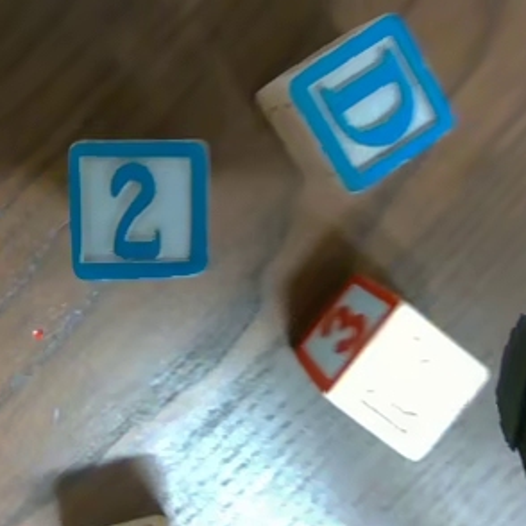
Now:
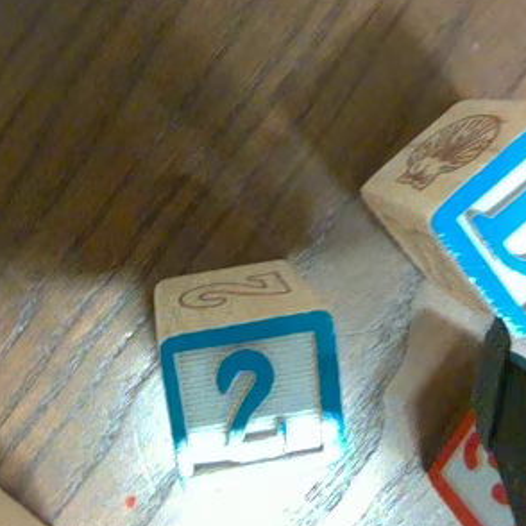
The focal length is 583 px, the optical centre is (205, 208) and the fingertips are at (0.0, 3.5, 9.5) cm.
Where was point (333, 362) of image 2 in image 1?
[203, 187]
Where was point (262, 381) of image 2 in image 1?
[145, 193]
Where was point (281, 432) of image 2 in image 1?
[157, 239]
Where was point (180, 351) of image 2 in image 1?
[85, 155]
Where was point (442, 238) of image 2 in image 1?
[297, 103]
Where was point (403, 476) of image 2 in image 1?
[274, 350]
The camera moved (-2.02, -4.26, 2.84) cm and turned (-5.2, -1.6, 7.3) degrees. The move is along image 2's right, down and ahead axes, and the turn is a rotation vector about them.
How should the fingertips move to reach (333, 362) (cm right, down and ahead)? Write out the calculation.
In image 1: (203, 187)
Lens distortion: small
With the camera's turn undone = (203, 187) rotated by (5.2, 1.6, -7.3) degrees = (213, 133)
Parallax in y = 133 - 362 = -229 px
Pixels from centre = 133 - 208 = -75 px
Depth = (focal length * move down - pixels from centre * move ahead) / parallax = (583 * (-4.26) - (-75) * 2.84) / (-229) = (-2483.58 - (-213)) / (-229) = -2270.58 / (-229) = 9.9 cm
Right of the camera = (x - centre x) * depth / focal length = (333 - 205) * 9.9 / 583 = 2.2 cm
Down from the camera = (y - centre y) * depth / focal length = (362 - 208) * 9.9 / 583 = 2.6 cm
Offset = (right, down, depth) - fingertips = (2.2, 2.6, 9.9) - (0.0, 3.5, 9.5) = (2.2, -0.9, 0.4) cm
If I closed now, would that point be between the fingertips? maybe
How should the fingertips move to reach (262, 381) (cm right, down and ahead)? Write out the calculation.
In image 1: (145, 193)
Lens distortion: small
With the camera's turn undone = (145, 193) rotated by (5.2, 1.6, -7.3) degrees = (156, 147)
Parallax in y = 147 - 381 = -234 px
Pixels from centre = 147 - 208 = -61 px
Depth = (focal length * move down - pixels from centre * move ahead) / parallax = (583 * (-4.26) - (-61) * 2.84) / (-234) = (-2483.58 - (-173.24)) / (-234) = -2310.34 / (-234) = 9.9 cm
Right of the camera = (x - centre x) * depth / focal length = (262 - 205) * 9.9 / 583 = 1.0 cm
Down from the camera = (y - centre y) * depth / focal length = (381 - 208) * 9.9 / 583 = 2.9 cm
Offset = (right, down, depth) - fingertips = (1.0, 2.9, 9.9) - (0.0, 3.5, 9.5) = (1.0, -0.6, 0.4) cm
If I closed now, would that point be between the fingertips? maybe
